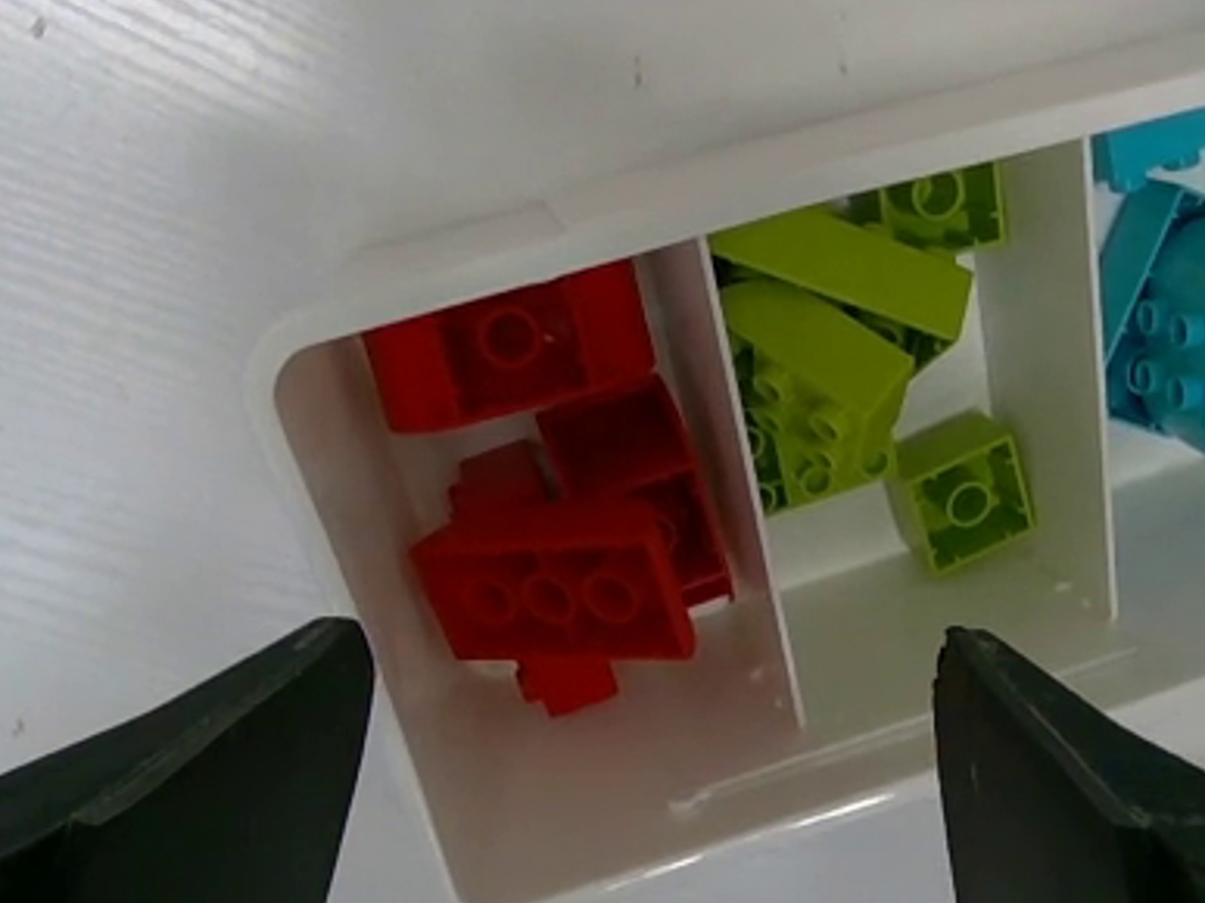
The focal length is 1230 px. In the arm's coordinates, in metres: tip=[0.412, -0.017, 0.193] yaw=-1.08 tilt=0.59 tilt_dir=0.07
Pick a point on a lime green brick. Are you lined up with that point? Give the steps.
Lime green brick: pixel (963, 505)
Where the gripper would land: (500, 396)
Offset right in the image ~ 0.128 m
Offset up in the image ~ -0.045 m
Image right, in the arm's axes = (cos(yaw), sin(yaw)) = (cos(-1.08), sin(-1.08)) = (0.471, -0.882)
Image up, in the arm's axes = (-sin(yaw), cos(yaw)) = (0.882, 0.471)
Move = offset right * image right + offset up * image up = 0.128 * (0.471, -0.882) + (-0.045) * (0.882, 0.471) = (0.021, -0.134) m
Target = tip + move = (0.412, -0.017) + (0.021, -0.134) = (0.433, -0.151) m
Distance to move = sqrt(0.021**2 + (-0.134)**2) = 0.136 m
Lined up (within 0.02 m)? 0.136 >= 0.02, so no
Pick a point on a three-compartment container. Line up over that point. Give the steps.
Three-compartment container: pixel (1169, 568)
Where the gripper would land: (500, 396)
Offset right in the image ~ 0.178 m
Offset up in the image ~ -0.059 m
Image right, in the arm's axes = (cos(yaw), sin(yaw)) = (cos(-1.08), sin(-1.08)) = (0.471, -0.882)
Image up, in the arm's axes = (-sin(yaw), cos(yaw)) = (0.882, 0.471)
Move = offset right * image right + offset up * image up = 0.178 * (0.471, -0.882) + (-0.059) * (0.882, 0.471) = (0.032, -0.185) m
Target = tip + move = (0.412, -0.017) + (0.032, -0.185) = (0.444, -0.202) m
Distance to move = sqrt(0.032**2 + (-0.185)**2) = 0.188 m
Lined up before the move (within 0.02 m)? 0.188 >= 0.02, so no
